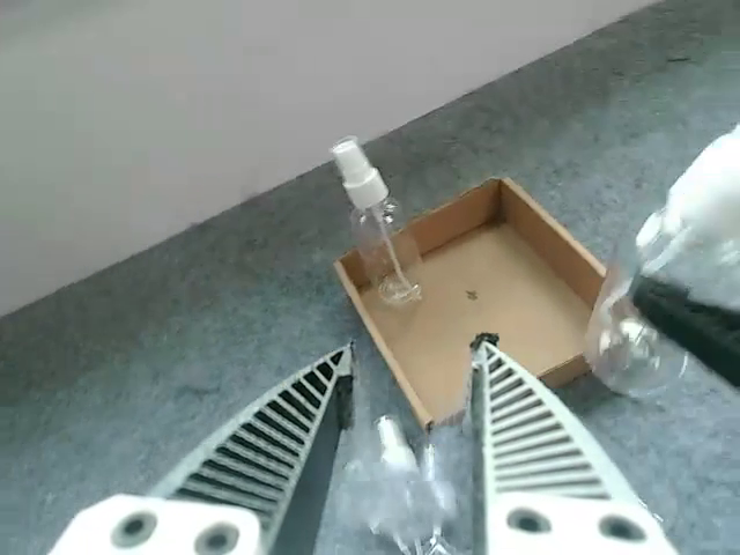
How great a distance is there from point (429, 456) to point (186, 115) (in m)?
0.34

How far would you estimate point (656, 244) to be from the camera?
0.479 ft

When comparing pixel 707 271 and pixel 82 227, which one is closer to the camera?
pixel 707 271

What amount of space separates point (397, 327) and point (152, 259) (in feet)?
0.84

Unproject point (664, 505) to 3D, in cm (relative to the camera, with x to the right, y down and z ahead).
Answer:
(16.0, 12.4, 28.4)

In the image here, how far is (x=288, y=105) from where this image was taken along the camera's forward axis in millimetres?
479

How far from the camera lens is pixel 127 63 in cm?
39.9

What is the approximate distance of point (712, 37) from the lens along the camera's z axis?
0.49 meters

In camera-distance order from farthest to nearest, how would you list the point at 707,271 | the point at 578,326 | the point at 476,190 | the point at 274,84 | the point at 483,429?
the point at 274,84 > the point at 476,190 > the point at 578,326 > the point at 707,271 > the point at 483,429

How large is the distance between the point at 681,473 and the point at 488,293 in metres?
0.16

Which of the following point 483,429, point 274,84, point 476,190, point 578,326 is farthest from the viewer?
point 274,84

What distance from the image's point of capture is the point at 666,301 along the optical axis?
0.14 metres

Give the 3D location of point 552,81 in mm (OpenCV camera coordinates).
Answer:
(176, -189, 505)

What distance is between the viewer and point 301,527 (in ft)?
0.30

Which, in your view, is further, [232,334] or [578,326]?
[232,334]

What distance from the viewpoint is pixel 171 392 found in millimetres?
404

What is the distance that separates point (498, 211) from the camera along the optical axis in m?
0.42

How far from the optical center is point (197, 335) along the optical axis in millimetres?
431

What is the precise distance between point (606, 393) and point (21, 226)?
18.94 inches

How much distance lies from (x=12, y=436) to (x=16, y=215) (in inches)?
7.20

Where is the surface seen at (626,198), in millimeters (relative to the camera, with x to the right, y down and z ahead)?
(199, -62, 407)

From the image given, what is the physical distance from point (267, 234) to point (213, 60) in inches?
5.92
